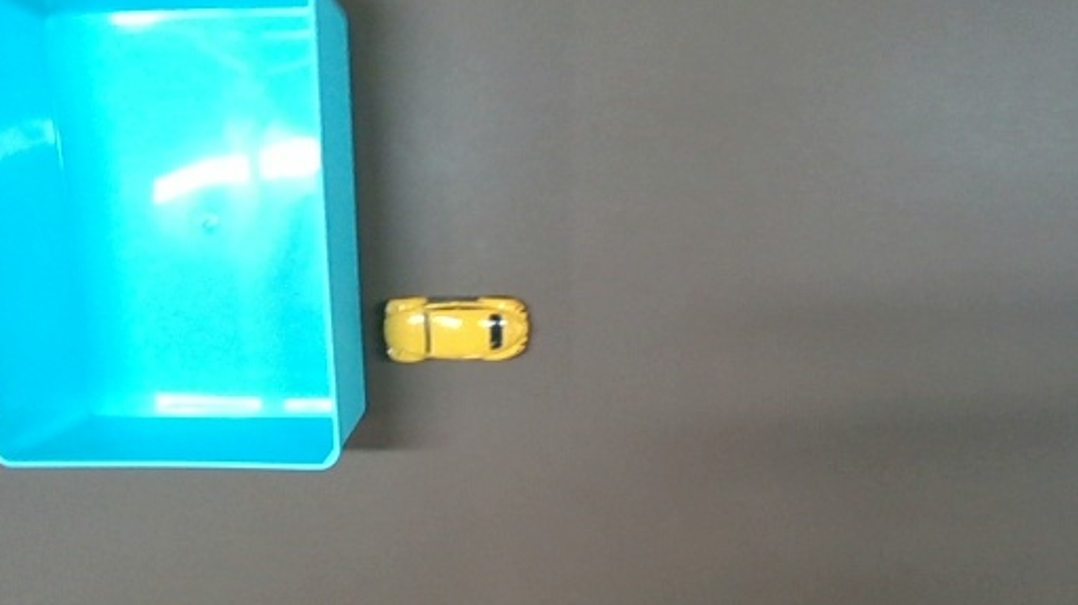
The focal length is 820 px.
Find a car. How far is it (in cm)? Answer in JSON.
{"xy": [454, 329], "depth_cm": 59.3}
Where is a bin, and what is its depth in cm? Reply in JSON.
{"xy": [334, 190], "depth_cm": 54.6}
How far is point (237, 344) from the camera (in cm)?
63.4
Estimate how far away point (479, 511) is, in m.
0.65
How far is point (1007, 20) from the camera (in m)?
0.57
